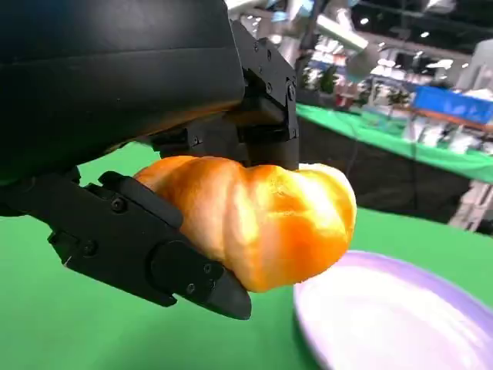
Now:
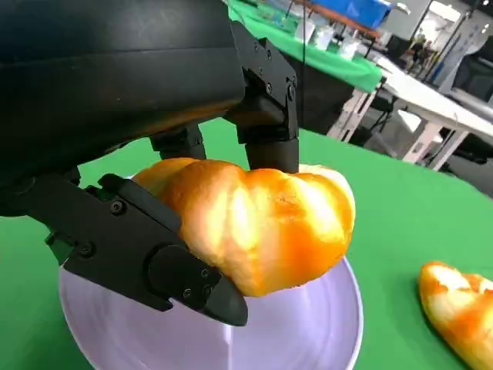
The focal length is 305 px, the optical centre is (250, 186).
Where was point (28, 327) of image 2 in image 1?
[275, 359]
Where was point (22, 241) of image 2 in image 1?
[251, 299]
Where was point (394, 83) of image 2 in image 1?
out of view
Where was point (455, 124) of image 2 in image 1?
out of view
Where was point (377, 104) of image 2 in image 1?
out of view
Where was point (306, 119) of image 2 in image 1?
[420, 210]
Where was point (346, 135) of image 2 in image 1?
[469, 227]
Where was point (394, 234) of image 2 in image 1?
out of view
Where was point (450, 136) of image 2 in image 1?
out of view
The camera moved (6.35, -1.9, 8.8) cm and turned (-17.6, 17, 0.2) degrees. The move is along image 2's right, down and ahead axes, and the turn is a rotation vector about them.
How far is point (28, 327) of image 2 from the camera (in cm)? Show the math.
Same point in image 1: (275, 359)
Lens distortion: small
Corrected for the turn = (275, 359) rotated by (17.6, -17, -0.2) degrees = (185, 252)
Shift in x = 185 - 28 = 157 px
Pixels from centre = 185 - 250 = -65 px
Depth = (focal length × move right - pixels from centre × move ahead) / shift = (305 × 6.35 - (-65) × 8.8) / 157 = (1936.75 - (-572)) / 157 = 2508.75 / 157 = 16.0 cm
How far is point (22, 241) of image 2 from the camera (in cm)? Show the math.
Same point in image 1: (251, 299)
Lens distortion: small
Corrected for the turn = (251, 299) rotated by (17.6, -17, -0.2) degrees = (160, 203)
Shift in x = 160 - 22 = 138 px
Pixels from centre = 160 - 250 = -90 px
Depth = (focal length × move right - pixels from centre × move ahead) / shift = (305 × 6.35 - (-90) × 8.8) / 138 = (1936.75 - (-792)) / 138 = 2728.75 / 138 = 19.8 cm
